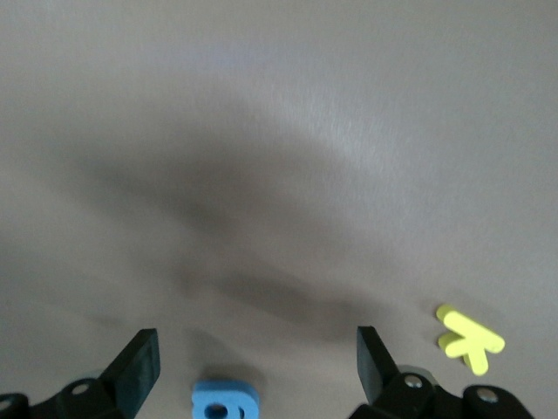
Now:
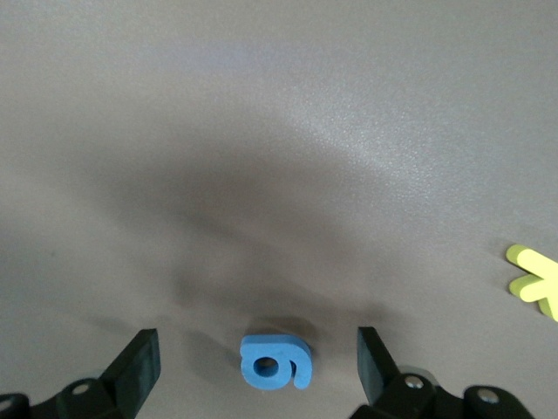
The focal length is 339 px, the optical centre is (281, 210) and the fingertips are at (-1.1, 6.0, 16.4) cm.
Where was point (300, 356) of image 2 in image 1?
[248, 403]
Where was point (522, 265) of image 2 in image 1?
[448, 325]
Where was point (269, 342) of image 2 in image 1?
[220, 389]
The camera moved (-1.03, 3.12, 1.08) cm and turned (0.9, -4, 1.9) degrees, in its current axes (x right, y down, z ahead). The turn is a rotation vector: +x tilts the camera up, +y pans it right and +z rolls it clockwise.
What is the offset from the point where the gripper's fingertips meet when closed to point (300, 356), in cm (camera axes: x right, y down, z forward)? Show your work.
In image 1: (248, 403)
Lens distortion: small
With the camera's turn undone = (248, 403) rotated by (-0.9, 4, -1.9) degrees = (278, 410)
Shift in y = 410 - 356 = 54 px
Pixels from centre = 410 - 210 = 200 px
Depth = (focal length · move down - pixels from centre · move ahead) / shift = (339 · 3.12 - 200 · 1.08) / 54 = (1057.68 - 216) / 54 = 841.68 / 54 = 15.6 cm
Right of the camera = (x - centre x) · depth / focal length = (300 - 281) · 15.6 / 339 = 0.9 cm
Down from the camera = (y - centre y) · depth / focal length = (356 - 210) · 15.6 / 339 = 6.7 cm
Offset = (right, down, depth) - fingertips = (0.9, 6.7, 15.6) - (-1.1, 6.0, 16.4) = (2.0, 0.7, -0.8) cm
Between the fingers? yes
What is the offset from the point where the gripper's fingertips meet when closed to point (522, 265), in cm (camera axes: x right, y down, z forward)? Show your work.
In image 1: (448, 325)
Lens distortion: small
With the camera's turn undone = (448, 325) rotated by (-0.9, 4, -1.9) degrees = (484, 329)
Shift in y = 329 - 265 = 64 px
Pixels from centre = 329 - 210 = 119 px
Depth = (focal length · move down - pixels from centre · move ahead) / shift = (339 · 3.12 - 119 · 1.08) / 64 = (1057.68 - 128.52) / 64 = 929.16 / 64 = 14.5 cm
Right of the camera ≈ 10.5 cm
Down from the camera ≈ 2.4 cm
Offset = (right, down, depth) - fingertips = (10.5, 2.4, 14.5) - (-1.1, 6.0, 16.4) = (11.6, -3.6, -1.9) cm
Between the fingers? no
